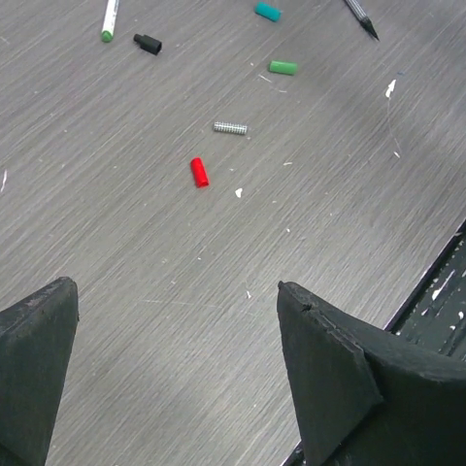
Question: What's the horizontal offset of the white pen located at x=107, y=33 from the tool tip in this view? I need it in mm.
Answer: left by 86mm

Question: How far must I push the gripper forward so the fingertips line up with the white pen located at x=107, y=33? I need it in mm.
Answer: 413mm

